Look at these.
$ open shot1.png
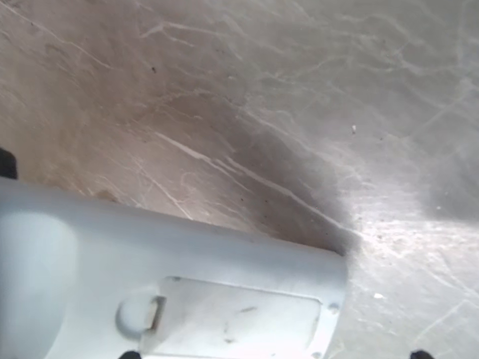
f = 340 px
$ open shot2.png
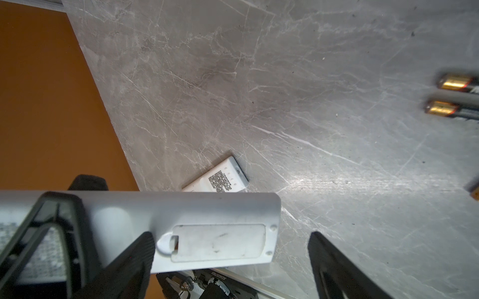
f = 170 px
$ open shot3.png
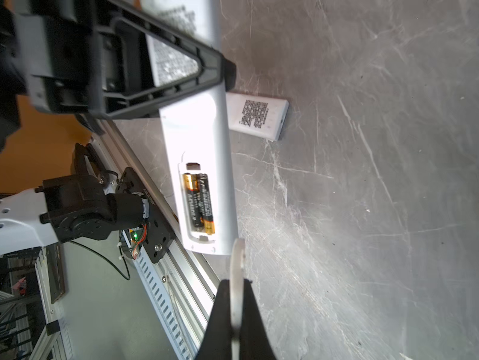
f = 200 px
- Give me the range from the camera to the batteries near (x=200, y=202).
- Maybe 6.0 in.
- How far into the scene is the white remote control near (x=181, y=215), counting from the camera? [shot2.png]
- 3.9 in or so.
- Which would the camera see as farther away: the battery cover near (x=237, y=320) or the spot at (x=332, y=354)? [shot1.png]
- The spot at (x=332, y=354).
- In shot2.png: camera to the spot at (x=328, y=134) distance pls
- Looks like 6.9 in.
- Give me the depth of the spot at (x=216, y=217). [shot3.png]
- About 5.9 in from the camera.
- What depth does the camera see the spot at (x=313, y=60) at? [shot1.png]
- About 4.7 in.
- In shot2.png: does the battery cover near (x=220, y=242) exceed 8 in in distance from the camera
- no
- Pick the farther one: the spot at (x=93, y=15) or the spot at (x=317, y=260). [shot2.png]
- The spot at (x=93, y=15) is the farther one.
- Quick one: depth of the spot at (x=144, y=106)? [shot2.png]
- About 13.9 in from the camera.
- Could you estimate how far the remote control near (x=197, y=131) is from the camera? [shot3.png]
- 5.3 in or so.
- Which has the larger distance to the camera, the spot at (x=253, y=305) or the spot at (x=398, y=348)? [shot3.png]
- I think the spot at (x=398, y=348).
